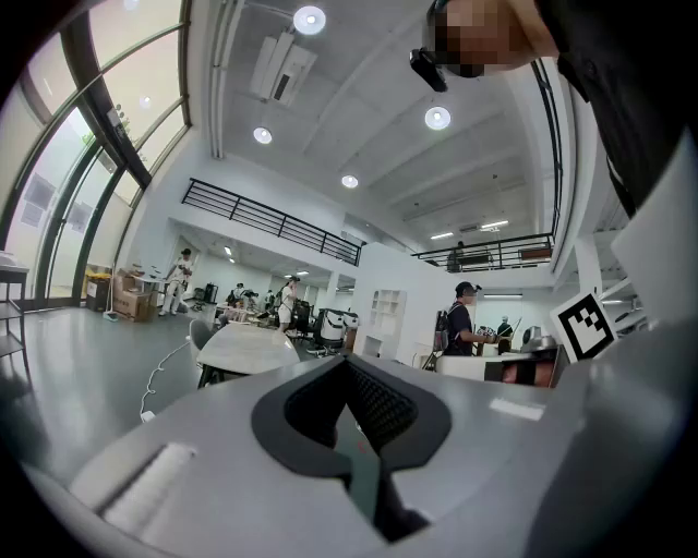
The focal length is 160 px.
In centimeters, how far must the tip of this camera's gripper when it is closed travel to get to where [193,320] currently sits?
162.6

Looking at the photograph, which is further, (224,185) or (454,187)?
(454,187)

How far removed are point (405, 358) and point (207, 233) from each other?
6.25 meters

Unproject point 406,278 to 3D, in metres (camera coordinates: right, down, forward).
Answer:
(1.771, 0.054, 4.326)

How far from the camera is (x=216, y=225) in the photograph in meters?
3.75

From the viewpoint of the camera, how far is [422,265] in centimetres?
406.4

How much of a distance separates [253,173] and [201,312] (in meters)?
4.93

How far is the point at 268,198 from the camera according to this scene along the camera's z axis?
4.64m

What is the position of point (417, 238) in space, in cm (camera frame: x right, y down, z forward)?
(379.7, -194.3, 771.4)

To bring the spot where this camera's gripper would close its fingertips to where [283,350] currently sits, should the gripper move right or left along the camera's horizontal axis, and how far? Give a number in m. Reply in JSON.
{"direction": "left", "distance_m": 0.513}

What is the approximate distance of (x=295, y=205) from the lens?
512.4cm

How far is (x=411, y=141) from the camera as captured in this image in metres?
3.75

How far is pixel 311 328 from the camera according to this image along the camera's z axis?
4630 mm

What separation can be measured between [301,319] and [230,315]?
1913 millimetres

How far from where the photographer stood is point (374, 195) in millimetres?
6301

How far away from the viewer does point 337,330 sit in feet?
15.40

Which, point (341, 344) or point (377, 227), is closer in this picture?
point (341, 344)

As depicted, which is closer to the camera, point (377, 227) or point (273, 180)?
point (273, 180)

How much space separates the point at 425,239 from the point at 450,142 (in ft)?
16.14

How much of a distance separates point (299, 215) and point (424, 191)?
4652 millimetres

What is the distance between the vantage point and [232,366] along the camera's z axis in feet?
2.52

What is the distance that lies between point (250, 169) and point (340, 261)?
4.37 metres

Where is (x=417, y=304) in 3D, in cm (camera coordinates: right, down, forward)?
(189.0, 70.9, 386.5)

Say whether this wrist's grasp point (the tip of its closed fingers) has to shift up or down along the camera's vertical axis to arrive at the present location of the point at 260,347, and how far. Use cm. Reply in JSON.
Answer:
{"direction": "down", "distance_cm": 53.2}

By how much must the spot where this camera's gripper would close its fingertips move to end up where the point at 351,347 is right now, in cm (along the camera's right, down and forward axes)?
(28.4, 204.9, 451.4)
